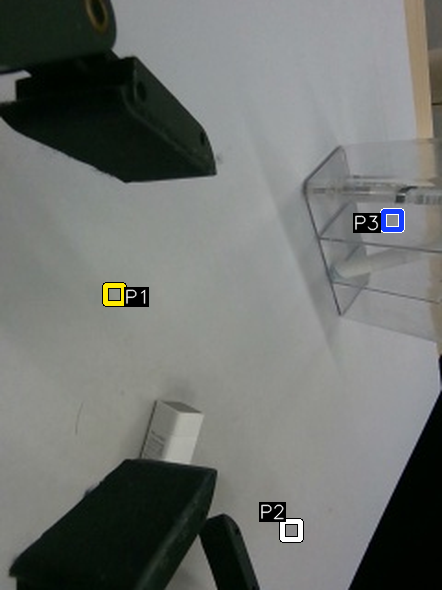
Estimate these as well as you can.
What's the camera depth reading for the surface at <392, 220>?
0.234 metres
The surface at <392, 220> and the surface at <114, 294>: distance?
0.164 metres
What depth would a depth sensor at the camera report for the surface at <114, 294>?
0.178 metres
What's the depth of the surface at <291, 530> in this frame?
0.344 metres
